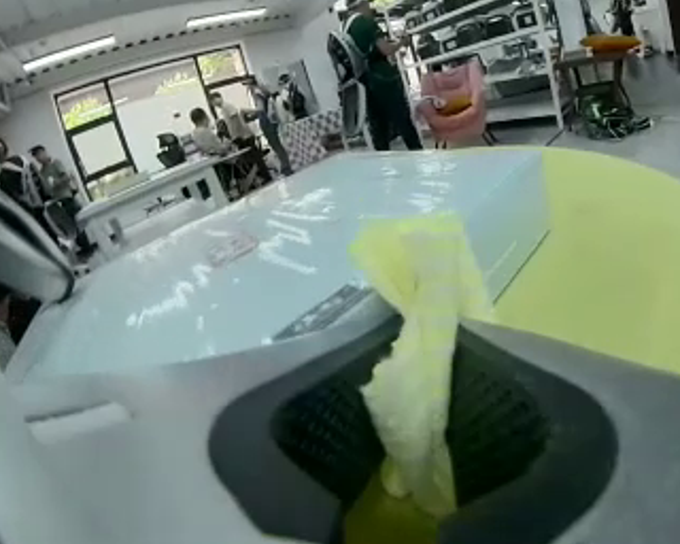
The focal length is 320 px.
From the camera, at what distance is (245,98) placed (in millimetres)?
5398

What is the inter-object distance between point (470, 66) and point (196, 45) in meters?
4.84

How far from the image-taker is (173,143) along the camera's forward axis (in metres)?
3.41

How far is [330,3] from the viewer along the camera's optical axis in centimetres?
404.9

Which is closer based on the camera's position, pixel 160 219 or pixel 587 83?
pixel 160 219

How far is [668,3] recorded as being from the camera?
5.685ft

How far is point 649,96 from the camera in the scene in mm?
1786

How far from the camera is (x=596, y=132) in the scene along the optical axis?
175.2cm

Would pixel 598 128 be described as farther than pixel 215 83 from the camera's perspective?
No

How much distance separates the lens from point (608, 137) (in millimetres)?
1701

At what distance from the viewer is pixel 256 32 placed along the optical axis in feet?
15.22

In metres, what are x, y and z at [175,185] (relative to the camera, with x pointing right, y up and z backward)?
(-0.675, 0.306, -1.260)

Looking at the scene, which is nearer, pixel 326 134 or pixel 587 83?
pixel 587 83

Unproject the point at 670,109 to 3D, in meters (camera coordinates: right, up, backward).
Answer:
(2.805, 1.181, -1.574)

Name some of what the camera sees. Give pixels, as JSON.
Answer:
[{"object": "yellow cloth", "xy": [419, 300]}]

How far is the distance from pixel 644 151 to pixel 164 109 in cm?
652.8

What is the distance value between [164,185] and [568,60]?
116.32 inches

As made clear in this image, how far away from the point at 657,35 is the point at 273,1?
6.12 m
